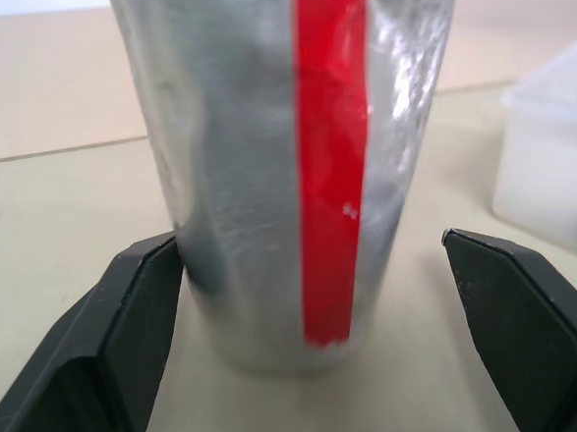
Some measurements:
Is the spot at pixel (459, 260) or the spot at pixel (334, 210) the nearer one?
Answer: the spot at pixel (334, 210)
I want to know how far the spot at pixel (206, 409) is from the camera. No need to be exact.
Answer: 90 millimeters
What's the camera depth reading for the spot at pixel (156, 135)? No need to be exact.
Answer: 63 millimeters
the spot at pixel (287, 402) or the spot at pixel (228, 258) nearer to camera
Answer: the spot at pixel (228, 258)
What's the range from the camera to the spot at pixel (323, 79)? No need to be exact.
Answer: 54 millimeters
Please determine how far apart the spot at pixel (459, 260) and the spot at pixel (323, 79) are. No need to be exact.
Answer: 64 millimeters
